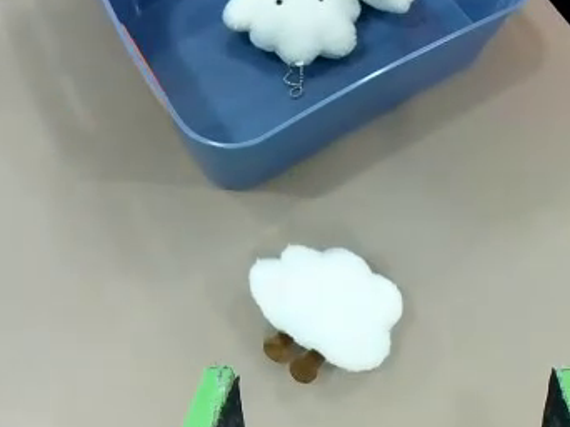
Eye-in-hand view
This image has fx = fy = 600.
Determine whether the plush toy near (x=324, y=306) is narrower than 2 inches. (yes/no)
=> No.
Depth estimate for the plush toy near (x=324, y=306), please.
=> 380 millimetres.
